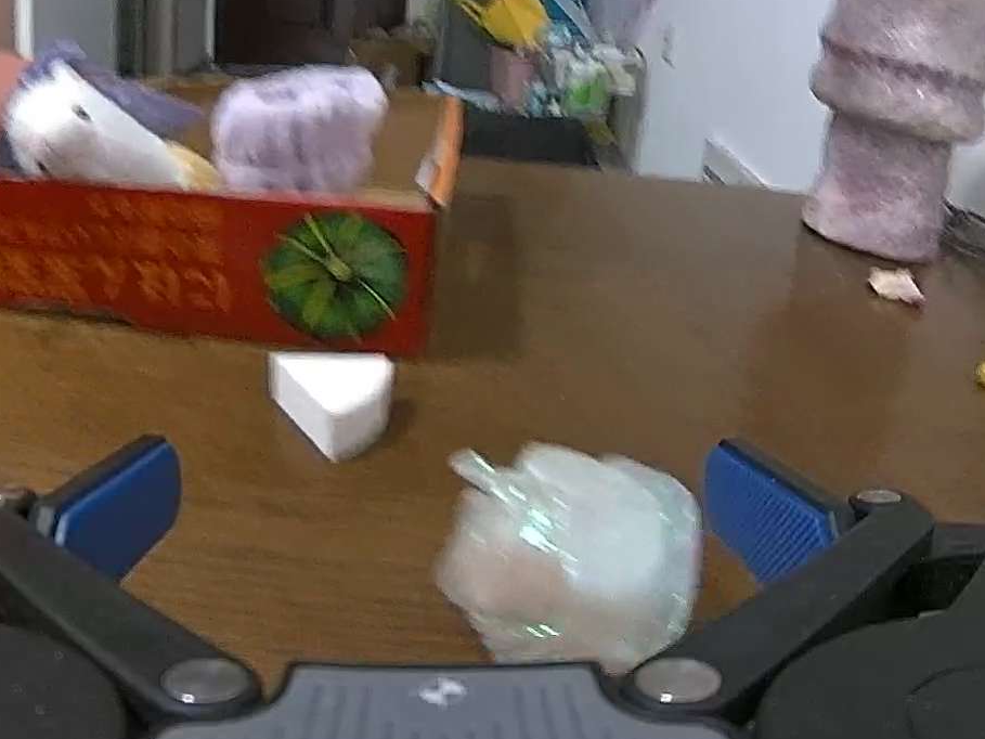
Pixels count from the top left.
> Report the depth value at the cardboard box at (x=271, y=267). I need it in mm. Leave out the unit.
322
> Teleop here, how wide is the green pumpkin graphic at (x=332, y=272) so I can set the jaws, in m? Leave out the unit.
0.055
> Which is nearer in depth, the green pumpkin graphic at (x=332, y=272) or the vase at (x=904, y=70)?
green pumpkin graphic
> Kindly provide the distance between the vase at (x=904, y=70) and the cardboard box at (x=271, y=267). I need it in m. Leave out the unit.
0.413
